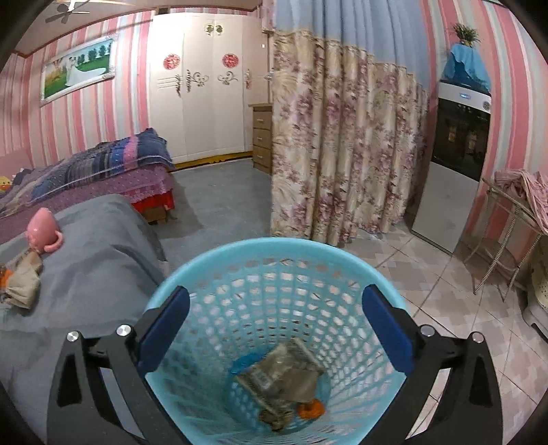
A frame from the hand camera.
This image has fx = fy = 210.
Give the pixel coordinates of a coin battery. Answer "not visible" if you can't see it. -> not visible
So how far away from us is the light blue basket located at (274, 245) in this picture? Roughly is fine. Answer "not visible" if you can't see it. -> 266 mm.
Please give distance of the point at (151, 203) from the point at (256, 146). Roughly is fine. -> 1398 mm.
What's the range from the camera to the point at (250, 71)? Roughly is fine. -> 2240 mm.
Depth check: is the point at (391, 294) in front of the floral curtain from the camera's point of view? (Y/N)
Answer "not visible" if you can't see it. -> Y.
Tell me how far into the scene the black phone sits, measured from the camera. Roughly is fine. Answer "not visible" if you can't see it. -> not visible
